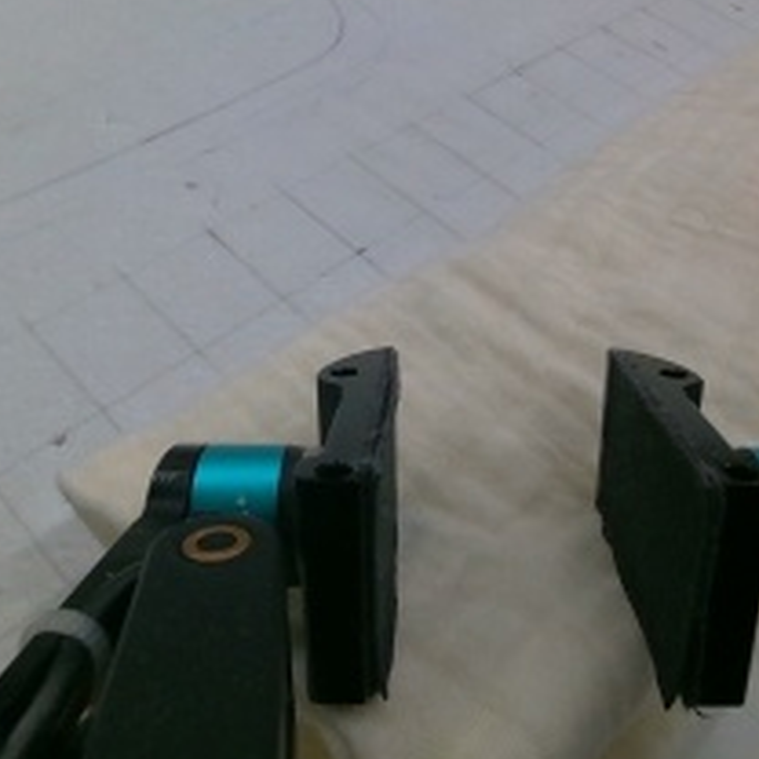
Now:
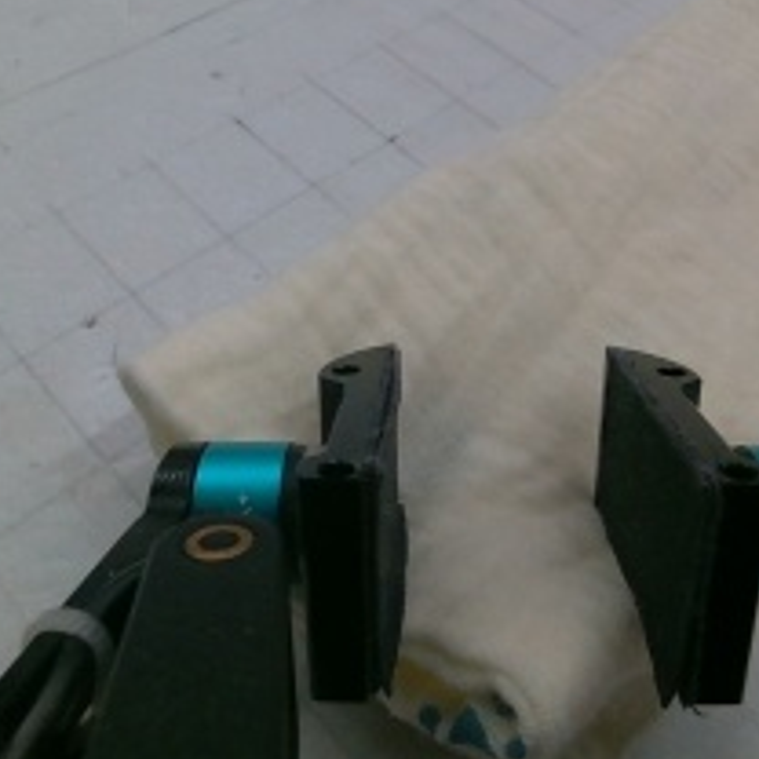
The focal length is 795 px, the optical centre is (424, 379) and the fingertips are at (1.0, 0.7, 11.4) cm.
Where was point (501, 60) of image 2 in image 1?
[467, 170]
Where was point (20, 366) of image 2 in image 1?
out of view
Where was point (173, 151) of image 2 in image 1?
[146, 263]
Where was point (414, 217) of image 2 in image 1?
[380, 313]
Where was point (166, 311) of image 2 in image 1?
[134, 427]
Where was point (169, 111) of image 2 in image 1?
[143, 221]
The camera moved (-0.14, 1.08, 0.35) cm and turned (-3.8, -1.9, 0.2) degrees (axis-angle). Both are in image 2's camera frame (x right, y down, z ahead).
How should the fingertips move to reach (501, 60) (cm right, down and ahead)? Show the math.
Match in image 1: (467, 170)
Lens distortion: small
Corrected for the turn = (467, 170) rotated by (3.8, 1.9, -0.2) degrees = (494, 112)
Disparity in y = 112 - 60 = 52 px
Pixels from centre = 112 - 379 = -267 px
Depth = (focal length · move down - pixels from centre · move ahead) / disparity = (795 · 1.08 - (-267) · 0.35) / 52 = (858.6 - (-93.45)) / 52 = 952.05 / 52 = 18.3 cm
Right of the camera = (x - centre x) · depth / focal length = (501 - 424) · 18.3 / 795 = 1.8 cm
Down from the camera = (y - centre y) · depth / focal length = (60 - 379) · 18.3 / 795 = -7.3 cm
Offset = (right, down, depth) - fingertips = (1.8, -7.3, 18.3) - (1.0, 0.7, 11.4) = (0.8, -8.0, 6.9) cm
Between the fingers? no
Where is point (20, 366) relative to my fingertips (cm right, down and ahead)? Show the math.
Match in image 1: out of view, so can't triangulate
Depth by eye ≈ 12.3 cm
Right of the camera = (x - centre x) · depth / focal length = (20 - 424) · 12.3 / 795 = -6.3 cm
Down from the camera = (y - centre y) · depth / focal length = (366 - 379) · 12.3 / 795 = -0.2 cm
Offset = (right, down, depth) - fingertips = (-6.3, -0.2, 12.3) - (1.0, 0.7, 11.4) = (-7.3, -0.9, 0.9) cm
Between the fingers? no
